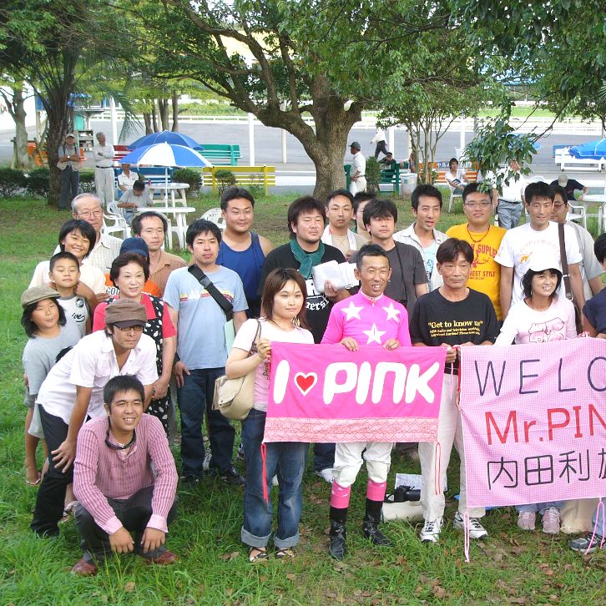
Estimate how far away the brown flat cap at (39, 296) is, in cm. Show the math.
Endpoints: (20, 302), (58, 291)
True size ≈ 24.4 cm
Size in pixels = √((58 − 20)² + (302 − 291)²) = 40 px
Focal length ≈ 1210 px
Distance from the camera = focal length × true size / size in pixels = 1210 × 24.4 / 40 = 738.1 cm
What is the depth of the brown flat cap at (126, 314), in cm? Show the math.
Endpoints: (105, 313), (146, 313)
True size ≈ 20.7 cm
Size in pixels = 146 − 105 = 41 px
Distance from the camera = focal length × true size / size in pixels = 1210 × 20.7 / 41 = 610.9 cm
